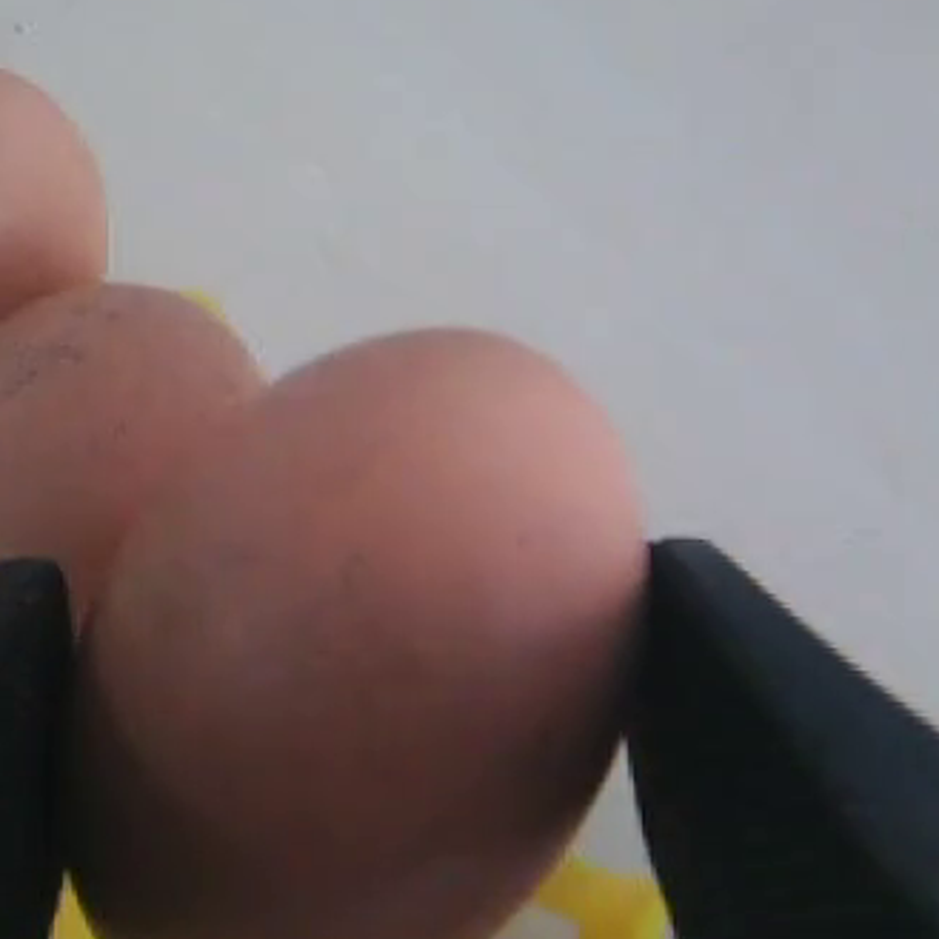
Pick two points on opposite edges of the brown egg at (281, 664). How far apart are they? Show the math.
True span: about 3.9 cm
Edges: (81, 651), (623, 687)
Apparent span = sqrt((623 - 81)^2 + (687 - 651)^2) = 543 px
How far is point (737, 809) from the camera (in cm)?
9.3
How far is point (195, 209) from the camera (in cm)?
27.1
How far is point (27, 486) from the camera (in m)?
0.134
